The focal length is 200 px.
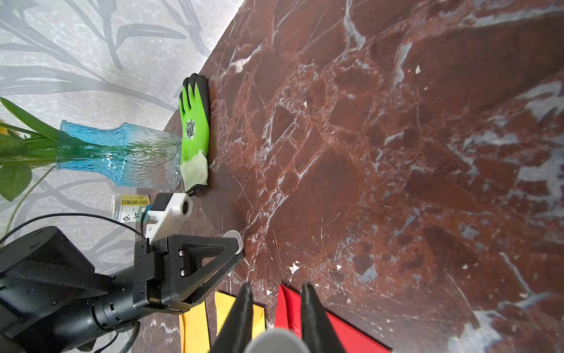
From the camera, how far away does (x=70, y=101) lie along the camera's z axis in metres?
0.494

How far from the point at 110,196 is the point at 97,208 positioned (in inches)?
2.10

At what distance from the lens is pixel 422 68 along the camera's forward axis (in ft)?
0.486

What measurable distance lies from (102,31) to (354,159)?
507 mm

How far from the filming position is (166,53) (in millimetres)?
431

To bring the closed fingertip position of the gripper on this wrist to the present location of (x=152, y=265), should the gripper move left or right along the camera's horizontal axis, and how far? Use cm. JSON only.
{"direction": "left", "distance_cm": 12.8}

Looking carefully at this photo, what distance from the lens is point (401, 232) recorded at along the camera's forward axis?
14.7 cm

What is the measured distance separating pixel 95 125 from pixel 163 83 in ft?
0.869

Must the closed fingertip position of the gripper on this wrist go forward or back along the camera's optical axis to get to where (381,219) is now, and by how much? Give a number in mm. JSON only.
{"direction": "forward", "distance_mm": 62}

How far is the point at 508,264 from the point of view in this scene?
11.0cm

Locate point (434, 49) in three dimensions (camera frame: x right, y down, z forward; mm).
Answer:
(116, -86, 144)

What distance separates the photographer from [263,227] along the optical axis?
25.1 cm

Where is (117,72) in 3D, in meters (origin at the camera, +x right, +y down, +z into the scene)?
(-0.359, -0.223, 0.451)

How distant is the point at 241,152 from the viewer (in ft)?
0.984

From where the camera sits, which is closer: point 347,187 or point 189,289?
point 347,187

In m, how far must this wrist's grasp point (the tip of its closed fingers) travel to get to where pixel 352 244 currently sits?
0.101

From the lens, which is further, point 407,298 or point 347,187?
point 347,187

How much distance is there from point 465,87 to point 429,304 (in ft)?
0.446

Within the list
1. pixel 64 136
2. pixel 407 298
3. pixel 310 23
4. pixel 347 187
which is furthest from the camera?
pixel 64 136

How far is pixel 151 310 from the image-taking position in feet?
0.661

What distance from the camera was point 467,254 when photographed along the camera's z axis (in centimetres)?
12.2

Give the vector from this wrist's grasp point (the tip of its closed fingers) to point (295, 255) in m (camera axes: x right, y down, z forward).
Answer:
(0.021, 0.027, 0.116)

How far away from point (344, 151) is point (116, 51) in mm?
506

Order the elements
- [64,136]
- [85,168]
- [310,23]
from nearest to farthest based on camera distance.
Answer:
[310,23] < [64,136] < [85,168]

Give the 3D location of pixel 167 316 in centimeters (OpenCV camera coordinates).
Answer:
(-23.6, 28.2, 43.3)

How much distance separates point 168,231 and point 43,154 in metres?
0.250

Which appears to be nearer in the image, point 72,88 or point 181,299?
point 181,299
